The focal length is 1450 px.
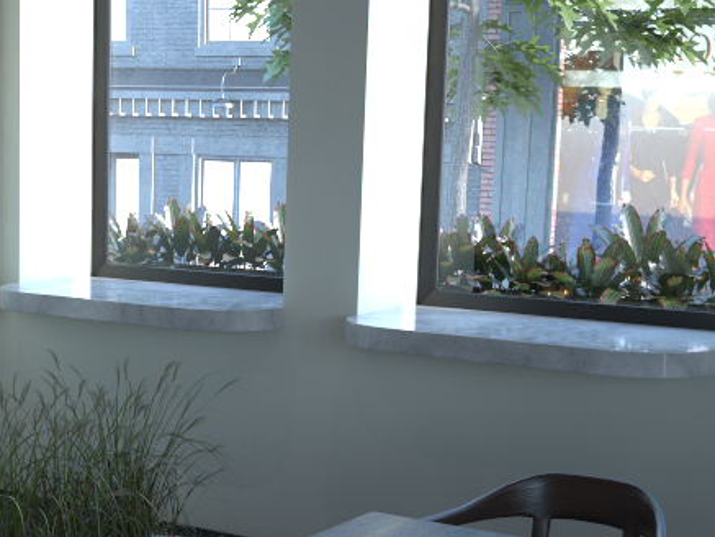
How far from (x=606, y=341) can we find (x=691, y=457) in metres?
0.46

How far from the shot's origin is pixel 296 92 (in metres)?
5.31

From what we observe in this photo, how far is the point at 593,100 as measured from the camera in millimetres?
5300

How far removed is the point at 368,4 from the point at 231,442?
1712 millimetres

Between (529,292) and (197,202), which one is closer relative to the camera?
(529,292)

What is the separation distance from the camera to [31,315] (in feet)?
19.7

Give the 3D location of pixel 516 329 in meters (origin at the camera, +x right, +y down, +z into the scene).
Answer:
(0.53, 0.21, 4.93)

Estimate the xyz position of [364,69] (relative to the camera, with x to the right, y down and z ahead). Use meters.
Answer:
(0.02, -0.69, 5.18)

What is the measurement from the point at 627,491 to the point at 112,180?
135 inches

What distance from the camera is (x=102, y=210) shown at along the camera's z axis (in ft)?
20.9

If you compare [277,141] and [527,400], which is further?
[277,141]

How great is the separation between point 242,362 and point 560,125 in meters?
1.46

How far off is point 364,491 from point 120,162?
78.0 inches

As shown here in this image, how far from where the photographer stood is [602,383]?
15.8ft

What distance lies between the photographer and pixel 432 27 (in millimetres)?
5568

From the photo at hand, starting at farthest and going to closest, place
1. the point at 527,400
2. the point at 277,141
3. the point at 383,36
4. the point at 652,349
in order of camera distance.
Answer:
the point at 277,141 → the point at 383,36 → the point at 527,400 → the point at 652,349

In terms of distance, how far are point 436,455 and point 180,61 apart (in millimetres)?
2118

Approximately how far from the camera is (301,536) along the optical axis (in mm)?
5399

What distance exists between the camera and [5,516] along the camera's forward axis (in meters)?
3.33

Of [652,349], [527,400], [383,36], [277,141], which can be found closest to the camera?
[652,349]

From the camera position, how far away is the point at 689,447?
4675mm

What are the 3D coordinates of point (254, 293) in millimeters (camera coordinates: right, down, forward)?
(-418, 104, 5871)

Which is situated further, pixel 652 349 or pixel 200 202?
pixel 200 202
